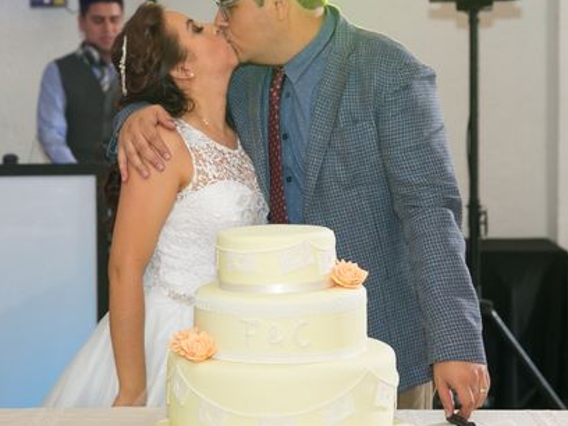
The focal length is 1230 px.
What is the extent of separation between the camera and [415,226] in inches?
90.1

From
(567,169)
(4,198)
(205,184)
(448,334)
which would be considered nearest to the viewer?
(448,334)

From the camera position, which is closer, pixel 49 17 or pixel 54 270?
pixel 54 270

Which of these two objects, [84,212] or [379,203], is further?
[84,212]

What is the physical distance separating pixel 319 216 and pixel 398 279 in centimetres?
21

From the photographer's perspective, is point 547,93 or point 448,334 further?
point 547,93

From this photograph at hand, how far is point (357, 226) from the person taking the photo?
248 centimetres

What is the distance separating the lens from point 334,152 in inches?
96.8

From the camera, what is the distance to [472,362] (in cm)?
211

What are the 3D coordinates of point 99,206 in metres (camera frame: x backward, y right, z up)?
(-3.97, -0.60, 0.02)

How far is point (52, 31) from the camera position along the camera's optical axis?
6.07 metres

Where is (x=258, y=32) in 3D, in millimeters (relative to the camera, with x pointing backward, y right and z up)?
(-2460, -52, 361)

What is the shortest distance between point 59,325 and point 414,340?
5.77ft

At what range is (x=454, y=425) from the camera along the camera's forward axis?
1.95 meters

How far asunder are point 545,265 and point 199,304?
3783 mm

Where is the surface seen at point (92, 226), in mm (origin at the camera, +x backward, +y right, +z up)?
(-3984, -619, -43)

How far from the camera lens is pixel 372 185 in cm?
247

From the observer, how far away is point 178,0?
6.03 metres

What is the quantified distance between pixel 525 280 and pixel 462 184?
94cm

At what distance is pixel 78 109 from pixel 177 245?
3303 mm

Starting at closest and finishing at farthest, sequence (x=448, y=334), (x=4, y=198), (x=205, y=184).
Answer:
(x=448, y=334)
(x=205, y=184)
(x=4, y=198)

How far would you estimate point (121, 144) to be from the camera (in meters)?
2.42

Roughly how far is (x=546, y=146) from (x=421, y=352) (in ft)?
12.2
